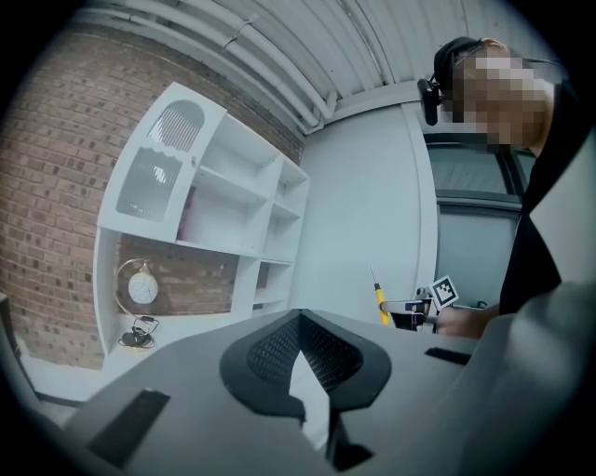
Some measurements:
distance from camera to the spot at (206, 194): 718 mm
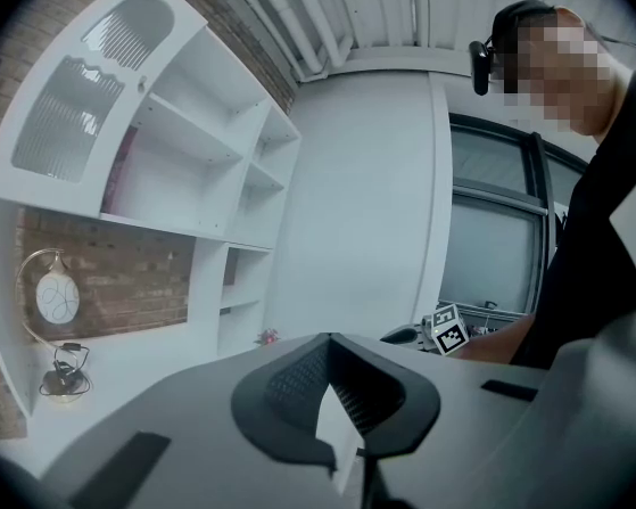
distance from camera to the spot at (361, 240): 889 mm
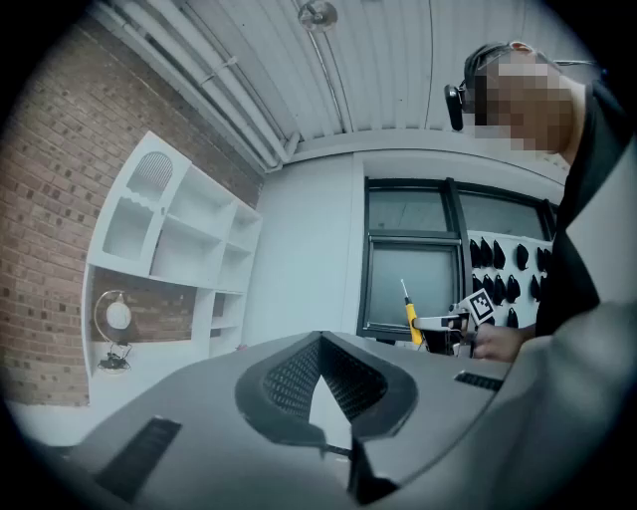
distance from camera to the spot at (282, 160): 1329 mm
